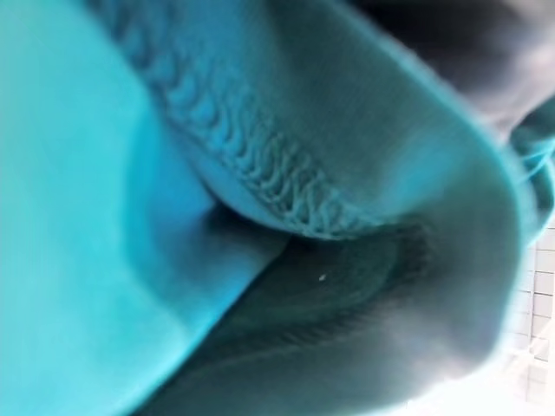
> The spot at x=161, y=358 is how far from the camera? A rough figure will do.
6 centimetres, roughly.
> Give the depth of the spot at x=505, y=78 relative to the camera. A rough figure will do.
6 centimetres, roughly.
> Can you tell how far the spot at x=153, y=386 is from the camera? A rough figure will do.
That's 6 centimetres.
